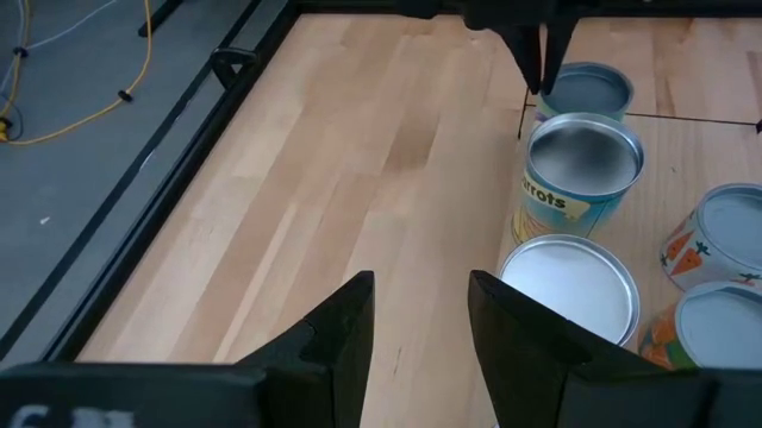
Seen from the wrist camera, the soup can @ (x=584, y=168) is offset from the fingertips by 12 cm right.
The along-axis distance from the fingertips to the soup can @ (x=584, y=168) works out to 14 cm.
